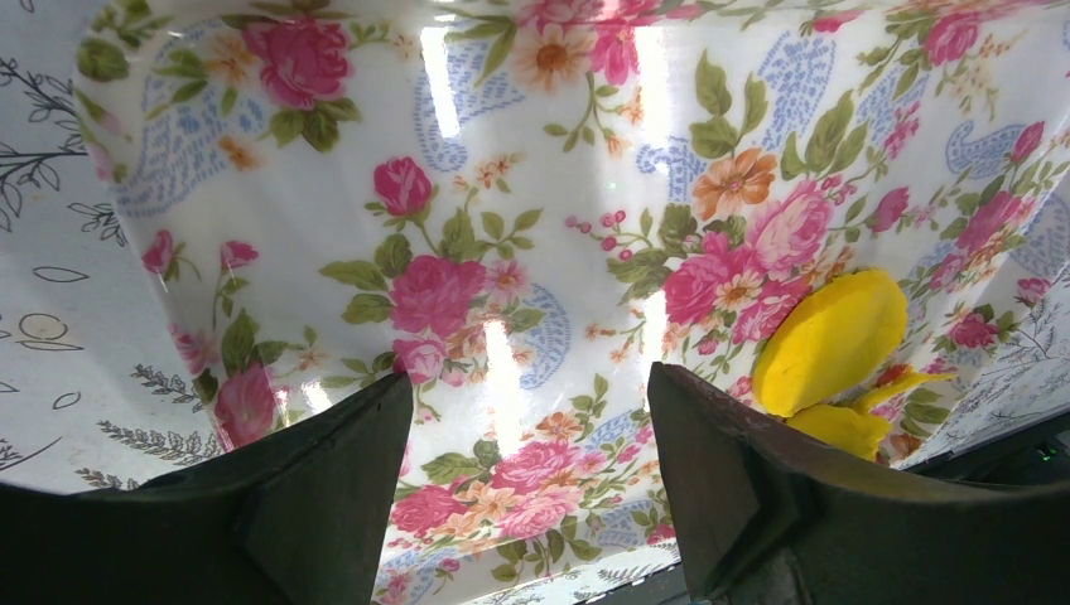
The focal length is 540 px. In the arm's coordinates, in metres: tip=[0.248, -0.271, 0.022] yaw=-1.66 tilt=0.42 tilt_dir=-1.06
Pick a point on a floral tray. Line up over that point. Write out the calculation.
Floral tray: at (514, 198)
Spot straight below the gripper: (516, 349)
Offset right in the image ≈ 0.001 m
Offset up in the image ≈ 0.047 m
Image right, in the arm's axes = (cos(yaw), sin(yaw)) = (cos(-1.66), sin(-1.66)) = (-0.089, -0.996)
Image up, in the arm's axes = (-sin(yaw), cos(yaw)) = (0.996, -0.089)
Move = offset right × image right + offset up × image up = 0.001 × (-0.089, -0.996) + 0.047 × (0.996, -0.089) = (0.047, -0.005) m
New position = tip + move = (0.248, -0.271) + (0.047, -0.005) = (0.295, -0.276) m
Length of the move = √(0.047² + (-0.005)²) = 0.047 m
Already lined up (within 0.02 m)? 0.047 ≥ 0.02, so no
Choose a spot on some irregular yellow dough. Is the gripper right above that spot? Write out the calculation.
Irregular yellow dough: at (848, 429)
Spot straight below the gripper: (516, 349)
Offset right in the image ≈ 0.144 m
Offset up in the image ≈ -0.075 m
Image right, in the arm's axes = (cos(yaw), sin(yaw)) = (cos(-1.66), sin(-1.66)) = (-0.089, -0.996)
Image up, in the arm's axes = (-sin(yaw), cos(yaw)) = (0.996, -0.089)
Move = offset right × image right + offset up × image up = 0.144 × (-0.089, -0.996) + (-0.075) × (0.996, -0.089) = (-0.088, -0.137) m
New position = tip + move = (0.248, -0.271) + (-0.088, -0.137) = (0.160, -0.408) m
Length of the move = √((-0.088)² + (-0.137)²) = 0.163 m
Lined up (within 0.02 m)? 0.163 ≥ 0.02, so no
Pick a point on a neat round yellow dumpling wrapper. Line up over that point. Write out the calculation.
Neat round yellow dumpling wrapper: at (837, 337)
Spot straight below the gripper: (516, 349)
Offset right in the image ≈ 0.116 m
Offset up in the image ≈ -0.019 m (measured in the arm's xy plane; from this camera angle, the point appears above the landing spot)
Image right, in the arm's axes = (cos(yaw), sin(yaw)) = (cos(-1.66), sin(-1.66)) = (-0.089, -0.996)
Image up, in the arm's axes = (-sin(yaw), cos(yaw)) = (0.996, -0.089)
Move = offset right × image right + offset up × image up = 0.116 × (-0.089, -0.996) + (-0.019) × (0.996, -0.089) = (-0.029, -0.114) m
New position = tip + move = (0.248, -0.271) + (-0.029, -0.114) = (0.219, -0.385) m
Length of the move = √((-0.029)² + (-0.114)²) = 0.118 m
Already lined up (within 0.02 m)? 0.118 ≥ 0.02, so no
